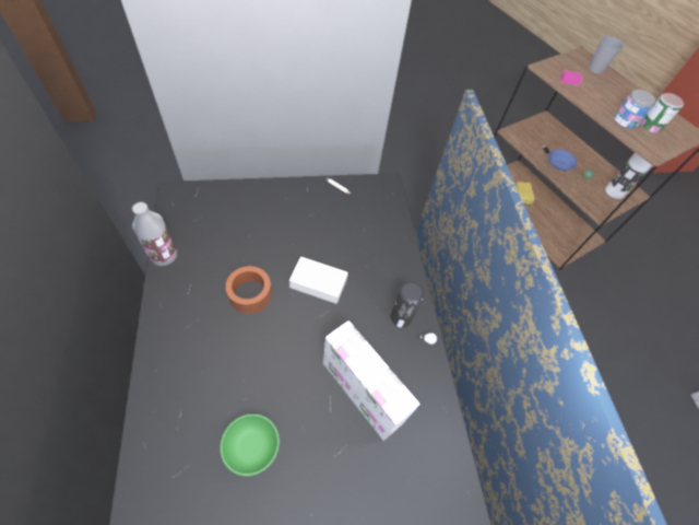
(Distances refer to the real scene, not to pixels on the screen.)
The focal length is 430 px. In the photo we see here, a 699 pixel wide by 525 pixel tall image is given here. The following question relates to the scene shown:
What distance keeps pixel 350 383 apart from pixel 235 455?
265 millimetres

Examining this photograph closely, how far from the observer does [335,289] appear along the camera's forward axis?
103.0 cm

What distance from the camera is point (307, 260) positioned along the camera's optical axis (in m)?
1.067

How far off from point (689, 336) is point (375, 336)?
5.148ft

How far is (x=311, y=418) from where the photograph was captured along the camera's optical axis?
90.1 centimetres

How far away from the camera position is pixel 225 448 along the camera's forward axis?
83.6 cm

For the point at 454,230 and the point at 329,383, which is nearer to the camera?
the point at 329,383

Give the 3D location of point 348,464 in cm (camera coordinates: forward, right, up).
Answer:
(85.9, -0.1, -40.5)

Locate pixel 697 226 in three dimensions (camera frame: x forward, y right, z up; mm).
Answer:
(2127, 1729, 176)

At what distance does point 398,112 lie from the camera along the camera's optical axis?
7.924 feet

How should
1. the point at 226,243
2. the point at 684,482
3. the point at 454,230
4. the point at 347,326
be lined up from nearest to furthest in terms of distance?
the point at 347,326 < the point at 226,243 < the point at 454,230 < the point at 684,482

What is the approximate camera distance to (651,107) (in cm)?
142.1

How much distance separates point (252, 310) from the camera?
1.006 meters

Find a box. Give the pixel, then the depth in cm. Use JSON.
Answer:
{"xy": [367, 381], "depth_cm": 79.8}

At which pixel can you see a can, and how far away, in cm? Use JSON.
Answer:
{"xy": [406, 304], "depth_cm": 93.1}

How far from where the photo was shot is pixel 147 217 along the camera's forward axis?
3.105 ft

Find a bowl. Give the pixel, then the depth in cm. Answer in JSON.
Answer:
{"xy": [249, 444], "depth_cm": 86.0}

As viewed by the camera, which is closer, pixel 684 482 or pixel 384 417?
pixel 384 417

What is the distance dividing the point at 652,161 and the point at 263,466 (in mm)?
1481

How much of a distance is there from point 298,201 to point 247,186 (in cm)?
15.7
